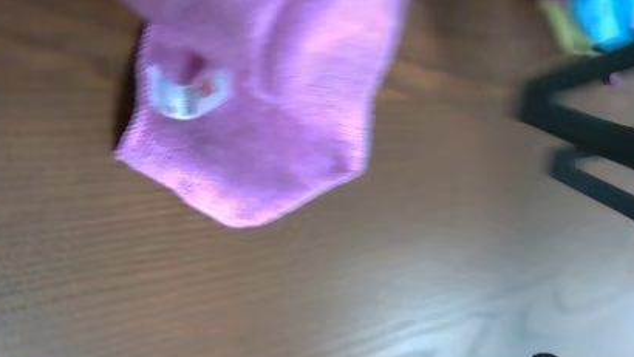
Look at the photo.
The spot at (543, 155) lies at roughly 486 millimetres from the camera.
From the viewpoint of this photo, the spot at (334, 45) is 226 millimetres away.
By my estimate, the spot at (220, 74) is 216 millimetres from the camera.
Looking through the camera, the spot at (367, 248) is about 311 millimetres away.
From the lens, the spot at (214, 186) is about 214 millimetres away.
Looking at the spot at (313, 269) and the spot at (572, 50), what sits nearer the lens is the spot at (313, 269).
